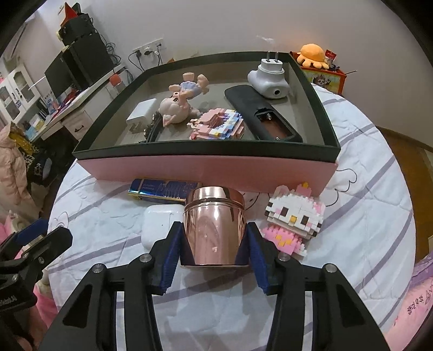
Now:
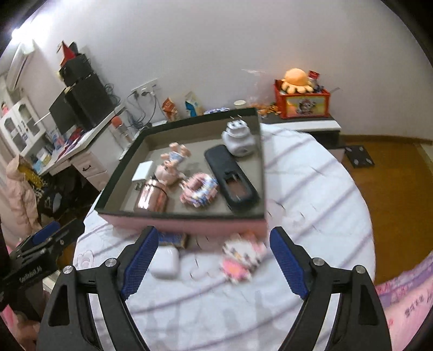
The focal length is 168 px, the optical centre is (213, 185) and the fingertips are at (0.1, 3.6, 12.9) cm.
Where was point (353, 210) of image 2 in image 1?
[399, 179]
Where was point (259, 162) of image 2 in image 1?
[296, 107]
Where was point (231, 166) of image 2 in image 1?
[263, 104]
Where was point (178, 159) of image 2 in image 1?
[193, 90]
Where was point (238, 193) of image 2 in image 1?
[275, 133]
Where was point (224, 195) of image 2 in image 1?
[254, 135]
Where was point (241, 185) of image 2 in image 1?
[277, 126]
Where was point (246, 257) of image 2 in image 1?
[304, 222]
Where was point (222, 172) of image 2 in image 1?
[250, 109]
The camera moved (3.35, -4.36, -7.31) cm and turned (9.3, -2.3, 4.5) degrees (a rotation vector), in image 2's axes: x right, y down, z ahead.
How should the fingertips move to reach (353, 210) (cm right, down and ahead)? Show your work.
In image 1: (399, 179)
Lens distortion: too large to triangulate
Depth ≈ 17.0 cm
Right of the camera ≈ 19.6 cm
Down from the camera ≈ 3.5 cm
Offset = (right, down, depth) − fingertips = (19.6, 3.5, 17.0) − (0.1, 3.6, 12.9) = (19.5, -0.1, 4.1) cm
Between the fingers? no
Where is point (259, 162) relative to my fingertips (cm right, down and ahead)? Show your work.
In image 1: (296, 107)
Lens distortion: too large to triangulate
Depth ≈ 27.5 cm
Right of the camera ≈ 7.9 cm
Down from the camera ≈ -3.8 cm
Offset = (right, down, depth) − fingertips = (7.9, -3.8, 27.5) − (0.1, 3.6, 12.9) = (7.8, -7.4, 14.6) cm
Between the fingers? no
